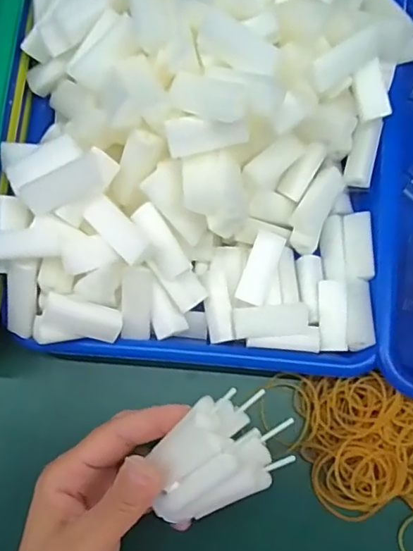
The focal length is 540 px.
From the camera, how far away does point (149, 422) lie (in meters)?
0.276

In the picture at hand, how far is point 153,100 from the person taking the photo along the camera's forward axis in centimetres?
30.6

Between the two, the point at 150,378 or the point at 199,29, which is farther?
the point at 150,378

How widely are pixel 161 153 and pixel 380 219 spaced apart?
14.7 centimetres

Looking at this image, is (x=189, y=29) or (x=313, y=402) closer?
(x=189, y=29)

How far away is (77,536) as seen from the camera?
0.803ft

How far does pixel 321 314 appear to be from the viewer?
342 millimetres

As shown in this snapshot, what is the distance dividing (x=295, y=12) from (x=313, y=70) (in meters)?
0.032

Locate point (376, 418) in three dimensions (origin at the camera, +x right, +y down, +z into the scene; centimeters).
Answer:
(10.4, 8.8, 32.2)

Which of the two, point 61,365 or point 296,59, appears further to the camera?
point 61,365

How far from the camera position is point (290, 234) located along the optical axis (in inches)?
13.99

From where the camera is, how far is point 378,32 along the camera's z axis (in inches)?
13.09

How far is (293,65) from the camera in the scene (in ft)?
1.047

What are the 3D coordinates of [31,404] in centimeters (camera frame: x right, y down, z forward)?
(-12.0, 8.9, 36.5)

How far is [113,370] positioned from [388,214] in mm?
210

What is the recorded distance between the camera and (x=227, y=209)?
0.996 ft

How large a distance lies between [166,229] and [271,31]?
0.400 feet

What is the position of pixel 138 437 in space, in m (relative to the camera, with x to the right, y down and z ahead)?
(-0.035, 0.085, 0.277)

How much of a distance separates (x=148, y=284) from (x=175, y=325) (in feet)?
0.103

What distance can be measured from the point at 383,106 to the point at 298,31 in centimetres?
7.3

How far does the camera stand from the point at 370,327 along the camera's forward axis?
33.4 cm
